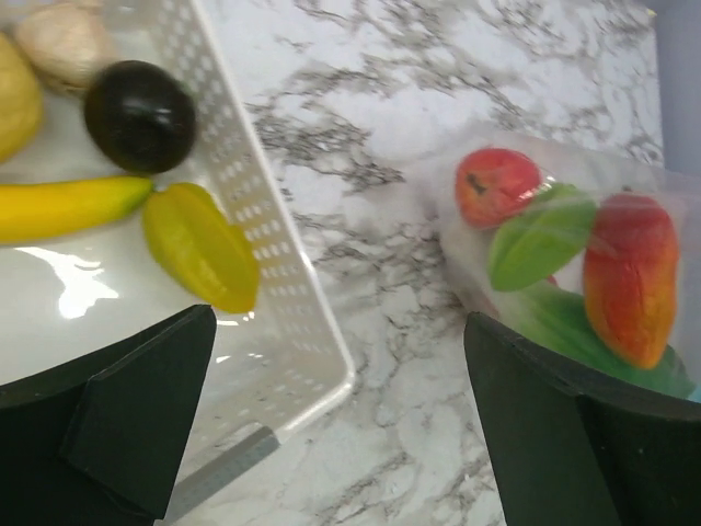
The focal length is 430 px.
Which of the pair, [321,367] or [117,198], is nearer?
[117,198]

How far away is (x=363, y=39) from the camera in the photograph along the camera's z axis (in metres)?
0.400

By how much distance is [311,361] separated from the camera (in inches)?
12.13

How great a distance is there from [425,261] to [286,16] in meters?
0.251

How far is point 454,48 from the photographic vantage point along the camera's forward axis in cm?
46.2

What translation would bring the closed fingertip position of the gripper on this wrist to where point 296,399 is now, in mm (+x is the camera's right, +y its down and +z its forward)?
(-31, 66, 129)

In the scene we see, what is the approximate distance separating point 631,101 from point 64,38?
0.743 meters

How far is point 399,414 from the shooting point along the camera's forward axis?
0.399m

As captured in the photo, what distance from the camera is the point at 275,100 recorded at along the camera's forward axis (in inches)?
13.79

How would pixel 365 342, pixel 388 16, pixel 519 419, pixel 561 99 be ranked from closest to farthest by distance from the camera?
pixel 519 419 → pixel 365 342 → pixel 388 16 → pixel 561 99

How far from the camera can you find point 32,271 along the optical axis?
25.9 centimetres

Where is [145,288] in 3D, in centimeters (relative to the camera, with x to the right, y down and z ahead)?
(-14.2, 1.4, 29.1)

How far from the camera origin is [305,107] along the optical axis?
0.364 meters

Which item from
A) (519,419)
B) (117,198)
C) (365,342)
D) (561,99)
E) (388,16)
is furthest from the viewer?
(561,99)

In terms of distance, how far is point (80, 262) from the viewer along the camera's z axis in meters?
0.272

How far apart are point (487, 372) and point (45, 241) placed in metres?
0.273

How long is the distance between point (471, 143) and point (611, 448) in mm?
446

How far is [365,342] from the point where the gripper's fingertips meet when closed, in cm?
24.0

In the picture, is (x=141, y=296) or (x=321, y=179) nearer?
(x=141, y=296)

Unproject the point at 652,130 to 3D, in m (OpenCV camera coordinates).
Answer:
(0.489, -0.224, 0.693)

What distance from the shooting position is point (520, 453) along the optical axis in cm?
9.7

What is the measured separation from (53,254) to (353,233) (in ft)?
0.729

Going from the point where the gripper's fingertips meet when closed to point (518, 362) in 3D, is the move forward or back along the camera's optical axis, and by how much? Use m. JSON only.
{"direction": "back", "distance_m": 0.051}

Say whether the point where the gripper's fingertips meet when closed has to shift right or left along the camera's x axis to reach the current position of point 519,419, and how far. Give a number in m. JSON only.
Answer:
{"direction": "right", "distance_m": 0.044}

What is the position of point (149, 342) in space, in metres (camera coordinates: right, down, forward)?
(-0.051, 0.019, 0.106)

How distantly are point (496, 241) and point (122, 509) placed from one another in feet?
0.995

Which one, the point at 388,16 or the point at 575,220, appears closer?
the point at 575,220
